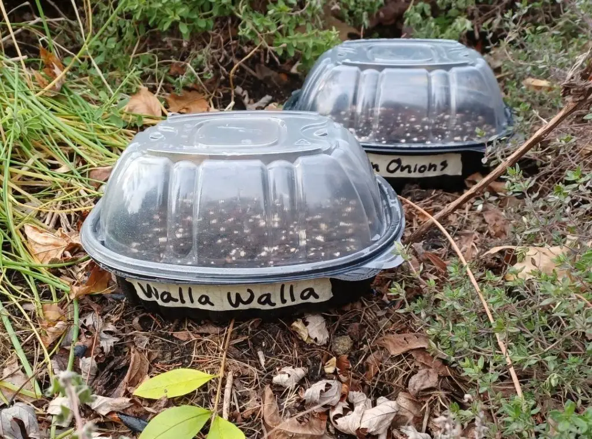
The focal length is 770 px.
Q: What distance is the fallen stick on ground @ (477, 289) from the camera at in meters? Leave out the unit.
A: 0.543
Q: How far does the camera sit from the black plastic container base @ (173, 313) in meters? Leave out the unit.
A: 0.582
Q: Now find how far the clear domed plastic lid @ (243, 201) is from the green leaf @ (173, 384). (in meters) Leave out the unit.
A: 0.135
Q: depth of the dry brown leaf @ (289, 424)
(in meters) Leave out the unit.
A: 0.521
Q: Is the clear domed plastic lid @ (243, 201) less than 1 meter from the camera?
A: yes
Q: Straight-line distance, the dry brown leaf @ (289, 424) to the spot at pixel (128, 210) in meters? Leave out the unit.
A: 0.190
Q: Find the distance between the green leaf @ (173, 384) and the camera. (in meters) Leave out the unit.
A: 0.527
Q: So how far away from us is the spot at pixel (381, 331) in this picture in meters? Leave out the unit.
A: 0.585
